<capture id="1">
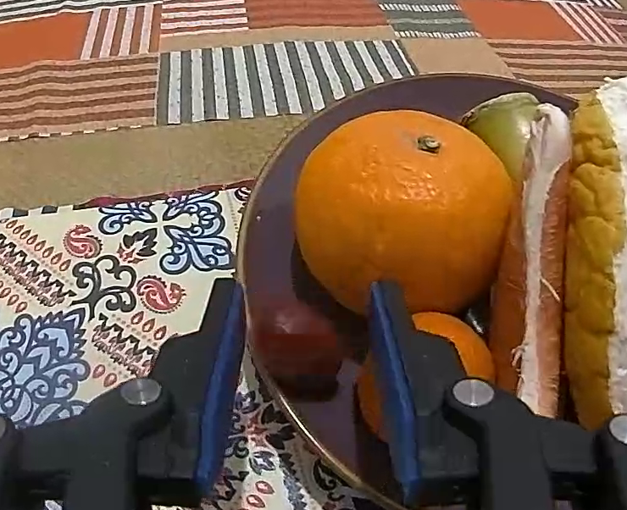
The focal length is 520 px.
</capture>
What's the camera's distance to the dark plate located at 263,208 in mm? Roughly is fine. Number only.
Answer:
172
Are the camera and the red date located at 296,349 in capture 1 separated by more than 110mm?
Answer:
yes
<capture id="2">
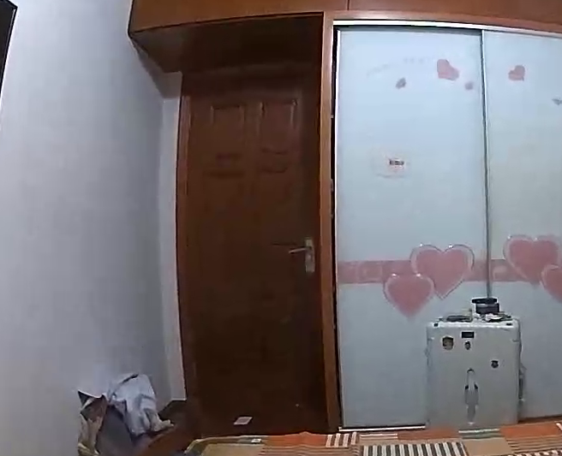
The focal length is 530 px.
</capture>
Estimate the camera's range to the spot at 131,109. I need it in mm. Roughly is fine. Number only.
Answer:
2658
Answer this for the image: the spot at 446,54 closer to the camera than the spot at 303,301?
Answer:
yes
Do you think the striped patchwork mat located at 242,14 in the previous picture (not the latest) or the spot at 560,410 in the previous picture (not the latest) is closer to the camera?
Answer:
spot at 560,410 in the previous picture (not the latest)
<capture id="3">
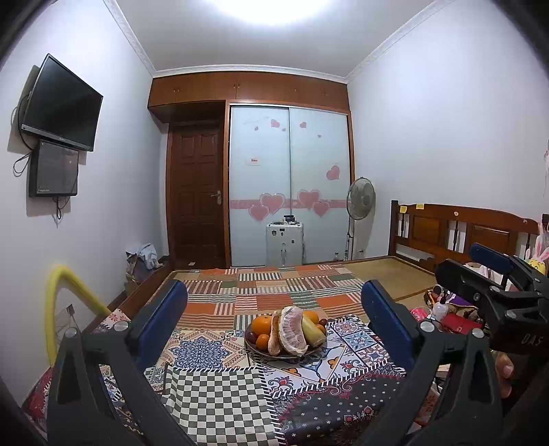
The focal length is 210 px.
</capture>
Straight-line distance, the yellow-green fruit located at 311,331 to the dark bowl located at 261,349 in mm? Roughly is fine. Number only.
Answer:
115
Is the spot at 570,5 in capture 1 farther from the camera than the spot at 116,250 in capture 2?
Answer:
no
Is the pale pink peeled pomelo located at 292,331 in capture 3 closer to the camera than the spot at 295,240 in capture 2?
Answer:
yes
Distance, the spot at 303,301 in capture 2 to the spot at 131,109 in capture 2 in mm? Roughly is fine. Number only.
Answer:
1416
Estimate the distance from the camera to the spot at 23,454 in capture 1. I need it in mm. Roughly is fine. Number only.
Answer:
68
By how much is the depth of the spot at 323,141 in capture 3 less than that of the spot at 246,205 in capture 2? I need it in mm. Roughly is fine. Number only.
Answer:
656
